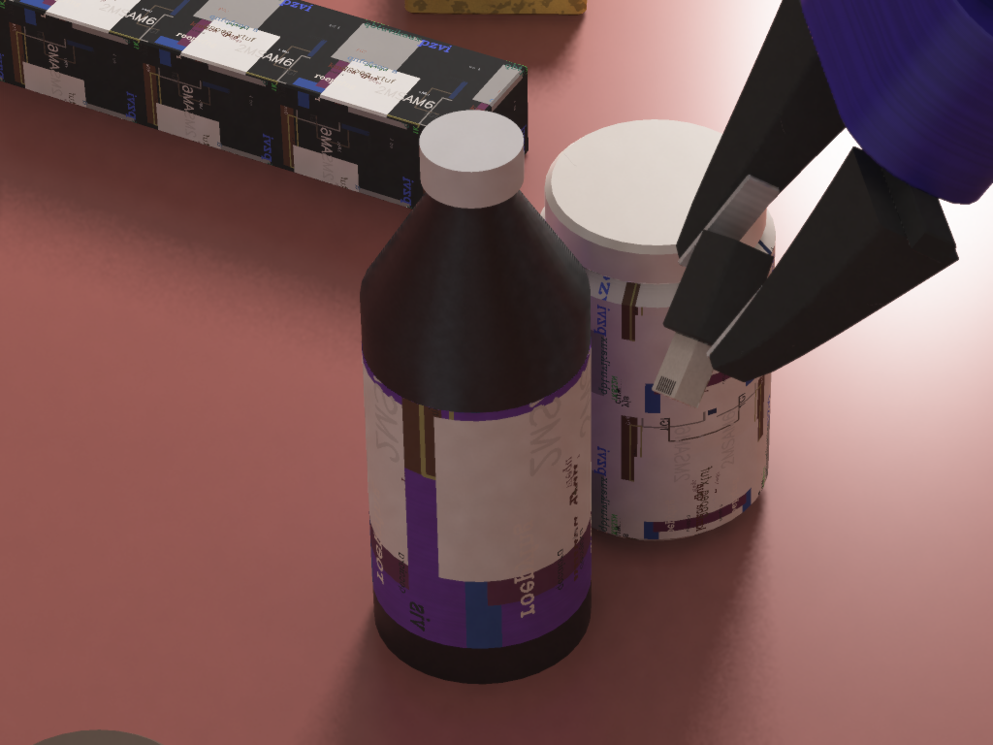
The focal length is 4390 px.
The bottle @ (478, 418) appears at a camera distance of 1.28 m.
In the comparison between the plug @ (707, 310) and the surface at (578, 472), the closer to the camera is the plug @ (707, 310).
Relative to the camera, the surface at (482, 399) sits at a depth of 1.28 m.
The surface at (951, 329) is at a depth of 1.48 m.
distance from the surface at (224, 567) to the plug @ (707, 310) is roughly 0.40 m
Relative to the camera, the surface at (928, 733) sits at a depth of 1.33 m.
